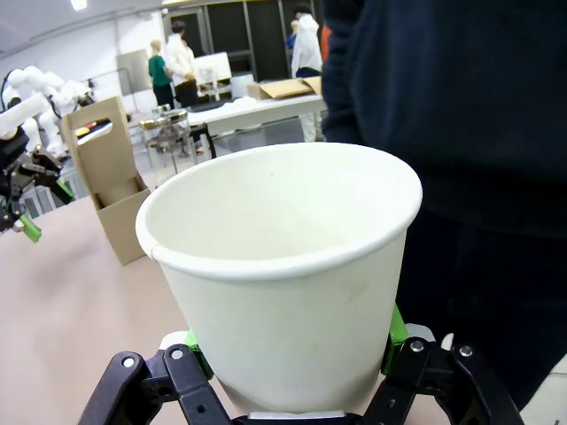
<question>Between pixel (56, 55) and pixel (279, 40), how much farther out is the latter? (Unit: m)</question>
<answer>about 1.80 meters</answer>
<question>what depth is pixel (108, 118) at
(Unit: m)</question>
<answer>about 0.43 meters</answer>
<question>Give me the range from the camera to pixel (192, 363). (Unit: m)</question>
<answer>about 0.09 meters</answer>
<question>camera to pixel (263, 59) distance pls
(Unit: m)</question>
<answer>about 5.93 meters</answer>
